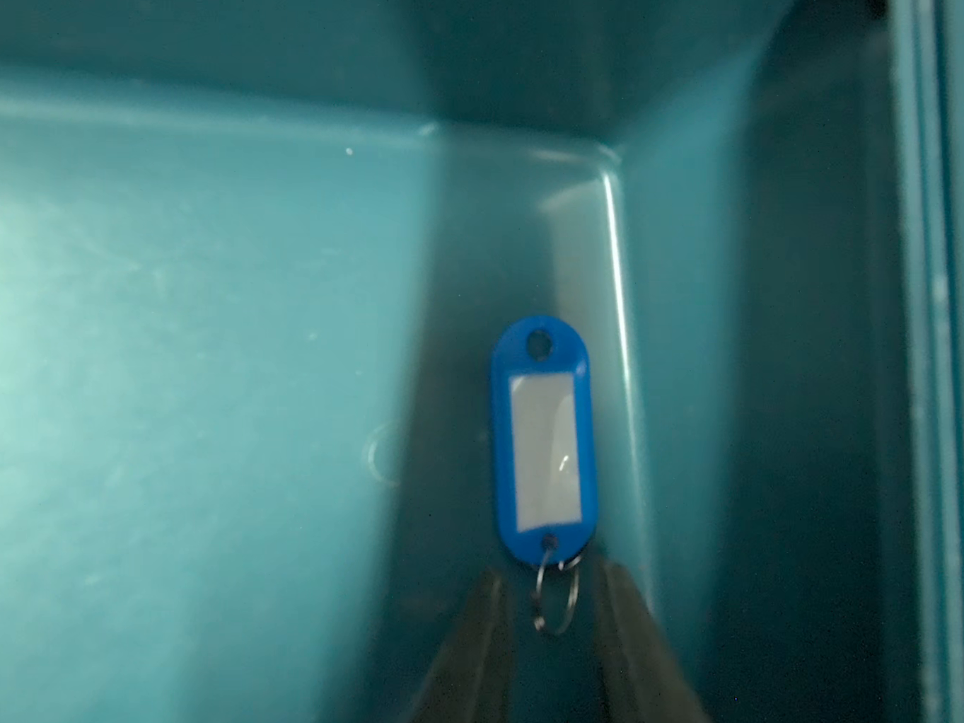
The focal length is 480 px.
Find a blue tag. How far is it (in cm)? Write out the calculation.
Position in the image: (539, 361)
Opposite edges: (494, 444), (593, 437)
Apparent span = sqrt((593 - 494)**2 + (444 - 437)**2) = 99 px
True span ~ 2.2 cm
Distance from the camera = focal length * true span / apparent span = 480 * 2.2 / 99 = 10.7 cm
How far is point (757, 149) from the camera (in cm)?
9.2
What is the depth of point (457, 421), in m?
0.105
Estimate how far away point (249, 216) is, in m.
0.088
